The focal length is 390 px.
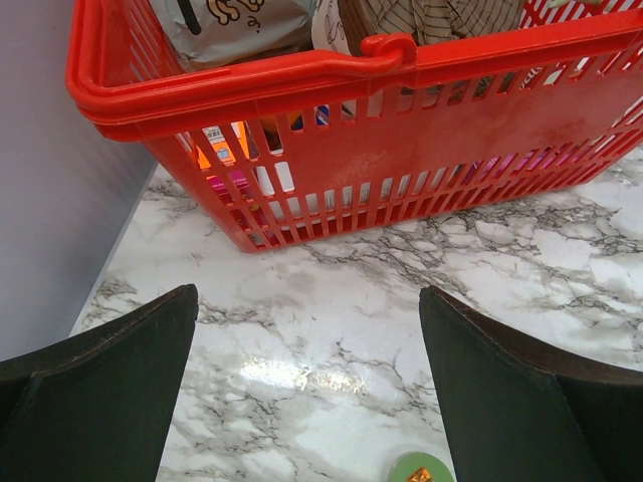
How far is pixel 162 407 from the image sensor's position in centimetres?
11.7

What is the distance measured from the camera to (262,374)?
0.35 metres

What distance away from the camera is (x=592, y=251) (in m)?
0.40

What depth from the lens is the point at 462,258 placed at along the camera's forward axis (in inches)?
15.60

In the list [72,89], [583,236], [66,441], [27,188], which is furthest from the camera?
[583,236]

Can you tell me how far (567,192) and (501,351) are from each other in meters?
0.42

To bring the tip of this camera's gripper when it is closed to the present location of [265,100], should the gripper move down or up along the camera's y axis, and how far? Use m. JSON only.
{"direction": "up", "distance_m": 0.088}

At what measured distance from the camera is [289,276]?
15.46 inches

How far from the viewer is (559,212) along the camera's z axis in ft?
1.36

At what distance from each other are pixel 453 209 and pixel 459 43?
0.736ft

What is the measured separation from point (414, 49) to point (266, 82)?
0.226 ft

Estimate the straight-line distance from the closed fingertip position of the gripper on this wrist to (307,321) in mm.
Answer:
230

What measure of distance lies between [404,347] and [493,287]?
0.355 ft

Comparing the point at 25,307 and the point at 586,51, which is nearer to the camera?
the point at 586,51

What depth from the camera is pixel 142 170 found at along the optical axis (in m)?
0.48

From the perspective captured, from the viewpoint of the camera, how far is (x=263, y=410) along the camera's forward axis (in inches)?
13.34

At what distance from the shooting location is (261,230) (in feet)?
1.12

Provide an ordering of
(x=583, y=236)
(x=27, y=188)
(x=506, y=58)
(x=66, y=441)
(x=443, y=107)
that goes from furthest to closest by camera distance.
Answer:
(x=583, y=236) > (x=27, y=188) > (x=443, y=107) > (x=506, y=58) > (x=66, y=441)

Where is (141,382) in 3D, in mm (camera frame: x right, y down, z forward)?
(-49, 36, 104)

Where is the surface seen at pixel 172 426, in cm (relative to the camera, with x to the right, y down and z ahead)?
(-13.1, 15.5, 33.5)

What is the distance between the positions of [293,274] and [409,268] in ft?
0.38

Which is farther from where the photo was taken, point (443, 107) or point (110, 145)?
point (110, 145)

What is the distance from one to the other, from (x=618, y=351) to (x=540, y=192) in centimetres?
16.9

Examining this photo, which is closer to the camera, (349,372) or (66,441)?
(66,441)

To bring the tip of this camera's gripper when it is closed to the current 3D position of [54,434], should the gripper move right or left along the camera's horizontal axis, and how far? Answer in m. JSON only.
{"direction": "left", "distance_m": 0.043}

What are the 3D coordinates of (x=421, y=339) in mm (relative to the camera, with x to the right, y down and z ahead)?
(90, 87, 362)

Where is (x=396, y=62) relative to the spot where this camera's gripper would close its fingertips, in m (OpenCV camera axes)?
(0.039, -0.101, 0.027)
